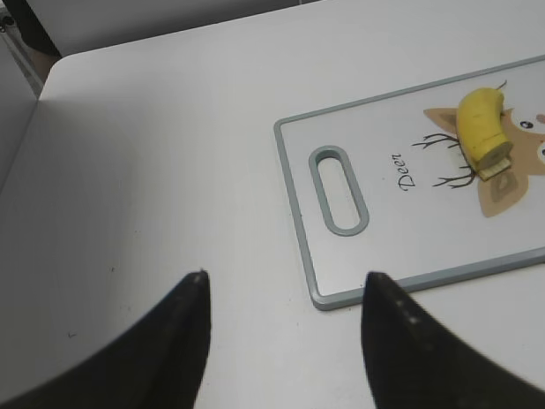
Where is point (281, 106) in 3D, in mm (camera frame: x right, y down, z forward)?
(11, -112, 492)

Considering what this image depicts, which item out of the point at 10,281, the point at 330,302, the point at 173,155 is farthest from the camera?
the point at 173,155

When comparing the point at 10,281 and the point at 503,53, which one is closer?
the point at 10,281

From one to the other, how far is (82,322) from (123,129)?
23.4cm

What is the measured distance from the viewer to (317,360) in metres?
0.324

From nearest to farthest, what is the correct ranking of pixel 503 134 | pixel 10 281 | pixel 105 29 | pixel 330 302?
pixel 330 302
pixel 503 134
pixel 10 281
pixel 105 29

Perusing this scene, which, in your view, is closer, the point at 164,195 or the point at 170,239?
the point at 170,239

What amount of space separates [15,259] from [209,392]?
238 millimetres

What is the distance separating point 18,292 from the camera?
1.309 feet

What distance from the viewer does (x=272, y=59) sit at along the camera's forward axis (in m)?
0.546

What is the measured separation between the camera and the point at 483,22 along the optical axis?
0.523 m

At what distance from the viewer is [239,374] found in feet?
1.072

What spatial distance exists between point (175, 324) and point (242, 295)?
0.913 feet

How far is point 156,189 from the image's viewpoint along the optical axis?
44.8 cm

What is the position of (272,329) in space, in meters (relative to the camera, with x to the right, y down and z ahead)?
(0.000, 0.098, 0.343)

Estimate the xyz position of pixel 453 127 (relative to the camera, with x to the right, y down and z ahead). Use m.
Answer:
(0.178, -0.076, 0.424)

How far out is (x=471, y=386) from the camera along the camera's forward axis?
0.068 meters

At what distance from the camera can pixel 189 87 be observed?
539 millimetres

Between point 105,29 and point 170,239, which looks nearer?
point 170,239

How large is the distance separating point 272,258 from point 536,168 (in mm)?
246

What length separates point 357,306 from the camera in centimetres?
34.2

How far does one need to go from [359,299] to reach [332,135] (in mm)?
180

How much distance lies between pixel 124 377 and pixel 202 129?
1.433ft
